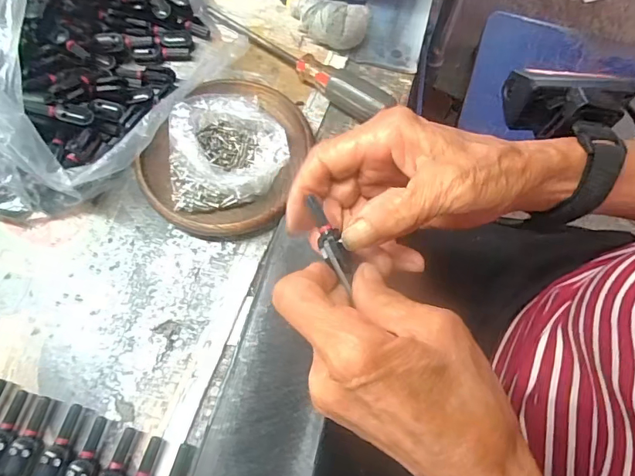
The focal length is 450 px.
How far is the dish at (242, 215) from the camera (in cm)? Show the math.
Edges: (282, 93), (180, 229)
Real size ≈ 10.9 cm
Apparent size = √((282 - 180)² + (229 - 93)²) = 170 px
Depth = focal length × real size / apparent size = 450 × 10.9 / 170 = 28.9 cm
